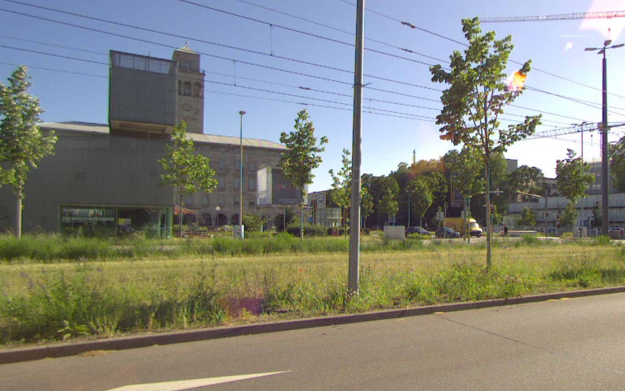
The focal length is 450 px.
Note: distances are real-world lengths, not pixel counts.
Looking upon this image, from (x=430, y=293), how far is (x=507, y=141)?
14.7 feet

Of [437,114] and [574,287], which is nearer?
[574,287]

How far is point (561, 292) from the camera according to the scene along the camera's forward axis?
331 inches

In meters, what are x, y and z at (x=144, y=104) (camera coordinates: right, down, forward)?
(-12.41, -6.47, 35.75)

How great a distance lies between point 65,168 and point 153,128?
7739 mm

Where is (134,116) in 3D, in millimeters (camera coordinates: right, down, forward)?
(-13048, -5582, 35375)

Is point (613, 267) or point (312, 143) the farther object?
point (312, 143)

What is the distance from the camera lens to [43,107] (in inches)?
628

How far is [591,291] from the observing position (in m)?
8.74

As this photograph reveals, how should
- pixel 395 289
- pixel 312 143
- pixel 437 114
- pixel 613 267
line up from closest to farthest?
1. pixel 395 289
2. pixel 437 114
3. pixel 613 267
4. pixel 312 143

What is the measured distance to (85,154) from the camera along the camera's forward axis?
1342 inches

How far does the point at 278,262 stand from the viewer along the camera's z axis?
12.1 meters

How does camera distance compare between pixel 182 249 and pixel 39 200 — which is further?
pixel 39 200

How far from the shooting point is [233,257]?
13.5 meters

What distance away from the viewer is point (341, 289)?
765 centimetres

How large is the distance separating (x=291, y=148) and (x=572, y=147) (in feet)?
68.3

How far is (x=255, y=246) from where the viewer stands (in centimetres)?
1680

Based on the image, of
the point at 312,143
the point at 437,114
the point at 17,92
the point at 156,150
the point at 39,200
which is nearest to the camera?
the point at 437,114

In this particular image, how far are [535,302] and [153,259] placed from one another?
10.3m

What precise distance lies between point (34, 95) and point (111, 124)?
882 inches

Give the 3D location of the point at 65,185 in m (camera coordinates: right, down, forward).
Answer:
(-17.05, -0.61, 33.59)

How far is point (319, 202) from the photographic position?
256 feet

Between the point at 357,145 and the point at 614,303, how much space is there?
539 cm
